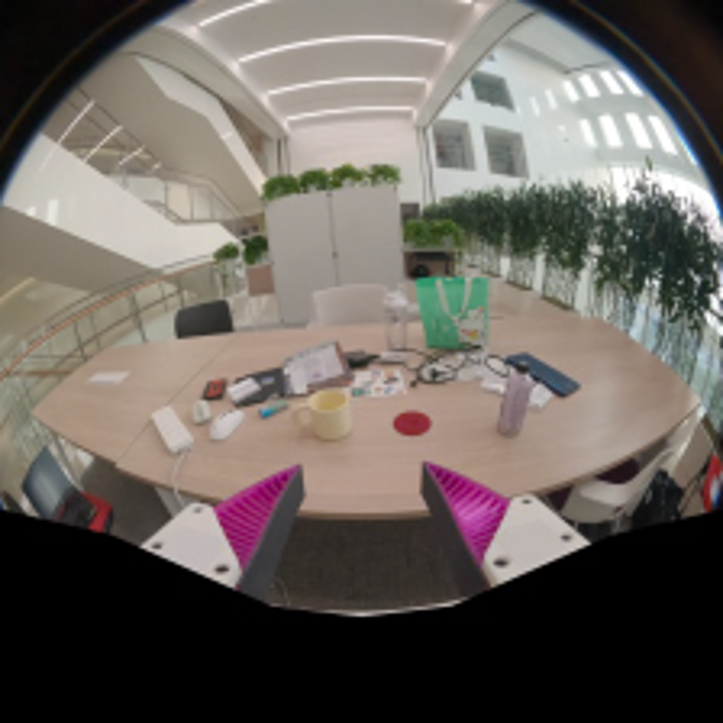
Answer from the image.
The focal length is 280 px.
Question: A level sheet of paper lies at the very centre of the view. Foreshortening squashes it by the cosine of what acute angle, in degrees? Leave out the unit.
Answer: 64

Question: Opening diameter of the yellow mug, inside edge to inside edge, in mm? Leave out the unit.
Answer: 82

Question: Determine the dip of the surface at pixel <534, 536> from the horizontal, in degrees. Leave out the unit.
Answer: 20

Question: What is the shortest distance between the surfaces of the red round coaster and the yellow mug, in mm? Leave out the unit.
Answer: 99

